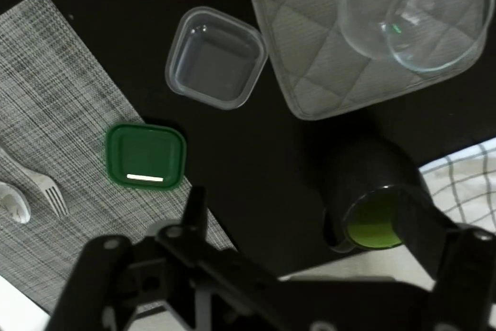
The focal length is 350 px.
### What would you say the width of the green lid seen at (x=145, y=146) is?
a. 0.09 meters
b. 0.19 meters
a

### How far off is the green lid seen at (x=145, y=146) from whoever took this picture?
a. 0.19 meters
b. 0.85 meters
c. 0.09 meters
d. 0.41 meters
d

